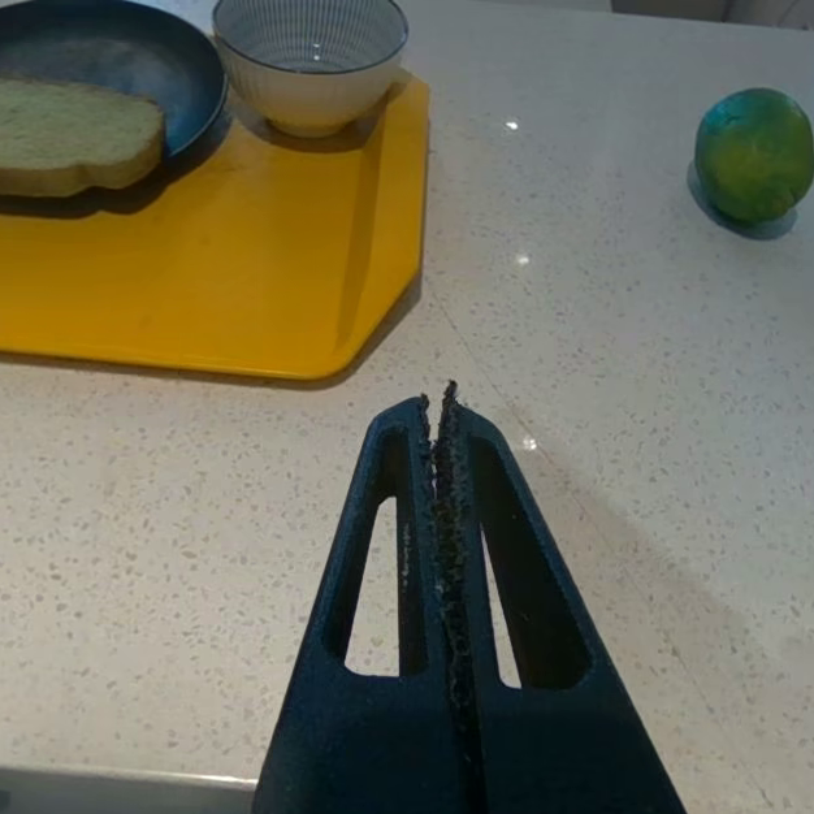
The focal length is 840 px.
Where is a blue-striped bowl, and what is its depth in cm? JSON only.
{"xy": [308, 50], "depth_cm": 53.6}
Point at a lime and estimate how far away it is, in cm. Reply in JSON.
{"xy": [753, 154], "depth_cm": 46.1}
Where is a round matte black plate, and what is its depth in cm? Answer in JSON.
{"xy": [112, 43], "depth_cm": 54.9}
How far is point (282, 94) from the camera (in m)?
0.474
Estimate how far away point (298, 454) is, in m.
0.390
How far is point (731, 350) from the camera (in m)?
0.443
